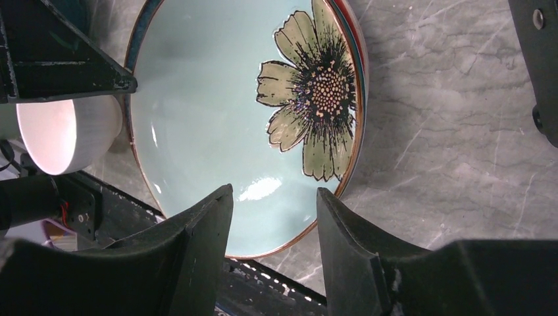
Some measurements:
The side offset from the fingertips to the speckled teal plate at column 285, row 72 works out to 7 mm right.
The remaining forward travel before the fingers are even with the speckled teal plate is 77 mm.
